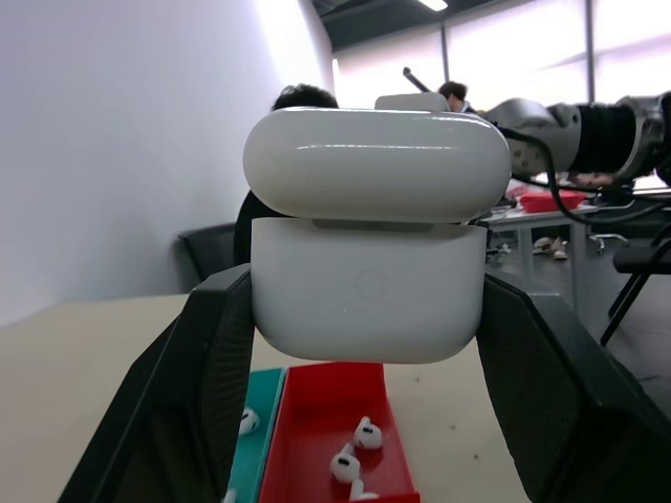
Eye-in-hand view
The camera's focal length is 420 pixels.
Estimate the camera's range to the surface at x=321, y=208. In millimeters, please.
82 mm
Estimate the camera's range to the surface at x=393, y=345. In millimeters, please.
84 mm
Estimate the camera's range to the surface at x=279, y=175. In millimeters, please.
78 mm
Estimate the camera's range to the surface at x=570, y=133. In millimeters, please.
332 mm
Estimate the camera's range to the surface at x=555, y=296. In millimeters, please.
74 mm
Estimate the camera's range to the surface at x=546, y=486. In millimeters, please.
67 mm
